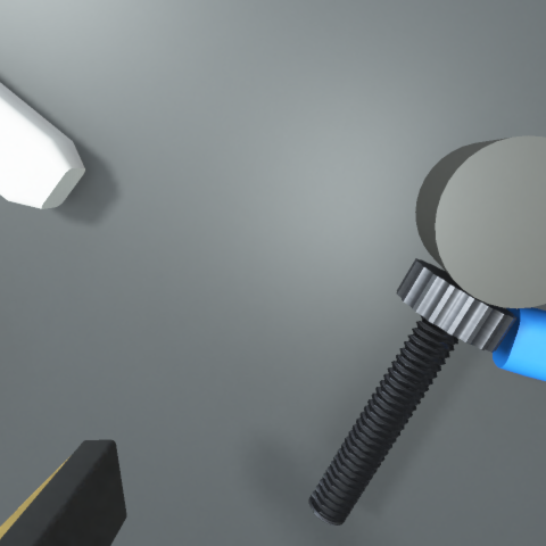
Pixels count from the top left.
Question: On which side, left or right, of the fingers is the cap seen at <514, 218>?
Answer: Confirmed: right.

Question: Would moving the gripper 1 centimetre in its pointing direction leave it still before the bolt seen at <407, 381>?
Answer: Yes.

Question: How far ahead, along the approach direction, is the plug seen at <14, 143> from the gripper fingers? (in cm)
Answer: 2.6 centimetres along the approach axis.

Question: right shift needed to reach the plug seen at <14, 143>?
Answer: No.

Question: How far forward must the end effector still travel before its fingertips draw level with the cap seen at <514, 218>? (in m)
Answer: That'd be 0.010 metres.

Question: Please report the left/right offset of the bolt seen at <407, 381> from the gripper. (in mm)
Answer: Something like 12 millimetres right.

